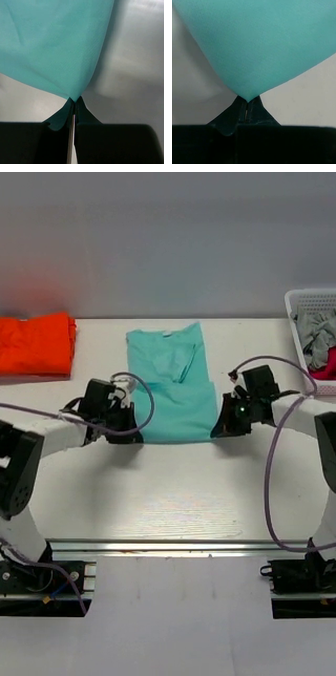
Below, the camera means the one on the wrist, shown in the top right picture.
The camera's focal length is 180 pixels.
Would you say the teal t-shirt seen at column 268, row 24 lies more than 8 centimetres from where the camera is? Answer yes or no.
yes

How far back from the lens is the surface at column 207, row 121?
Maybe 15.8 centimetres.

The surface at column 215, row 77 — depth?
It's 15.0 centimetres away.

Measure the surface at column 193, row 139 to the teal t-shirt seen at column 268, row 24, straight line.
Just about 12.6 centimetres.

Say whether the surface at column 282, row 63 sits closer to the lens than the surface at column 193, row 139 does. Answer yes or no.
no

Let me know the depth of the surface at column 265, row 107.
It's roughly 18.1 centimetres from the lens.

Say whether the surface at column 222, row 90 is located less than 28 centimetres from the camera that shot this. Answer yes or no.
yes

